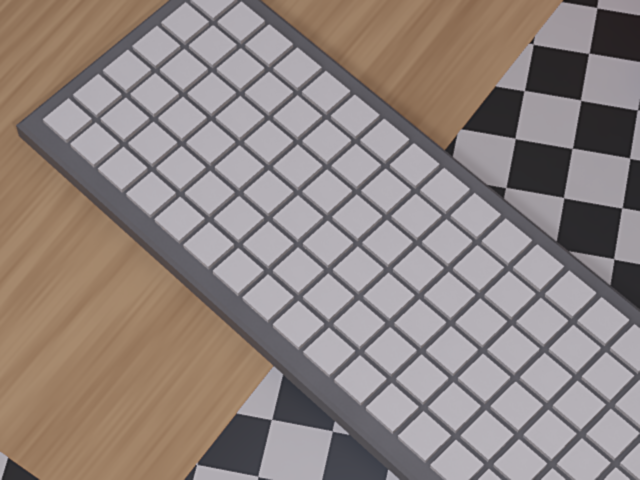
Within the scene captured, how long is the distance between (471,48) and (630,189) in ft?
0.348

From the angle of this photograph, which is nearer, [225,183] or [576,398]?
[576,398]

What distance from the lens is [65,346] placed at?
89.3 centimetres

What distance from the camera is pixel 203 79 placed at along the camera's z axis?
3.091 feet

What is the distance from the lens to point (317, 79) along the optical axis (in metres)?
0.938

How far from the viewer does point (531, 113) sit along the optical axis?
948mm

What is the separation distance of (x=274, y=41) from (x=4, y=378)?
206mm

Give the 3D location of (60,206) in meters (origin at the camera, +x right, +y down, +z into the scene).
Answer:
(-0.121, -0.016, 0.927)

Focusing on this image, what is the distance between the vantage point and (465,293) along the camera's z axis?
88.4cm

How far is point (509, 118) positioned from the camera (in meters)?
0.947

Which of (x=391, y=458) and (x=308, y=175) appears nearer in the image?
(x=391, y=458)

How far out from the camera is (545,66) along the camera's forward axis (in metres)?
0.961

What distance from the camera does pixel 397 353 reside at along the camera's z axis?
87.1 cm

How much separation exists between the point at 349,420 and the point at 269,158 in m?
0.134

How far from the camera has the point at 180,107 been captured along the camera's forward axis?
3.056ft

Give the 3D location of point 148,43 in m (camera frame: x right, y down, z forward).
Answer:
(-0.082, -0.094, 0.949)

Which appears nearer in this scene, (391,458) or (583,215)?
(391,458)

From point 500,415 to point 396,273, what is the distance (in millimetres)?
82

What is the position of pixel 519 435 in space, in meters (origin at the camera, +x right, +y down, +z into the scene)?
(0.086, 0.084, 0.855)

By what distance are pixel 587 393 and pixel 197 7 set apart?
0.883 ft

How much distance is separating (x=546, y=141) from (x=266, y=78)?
135mm
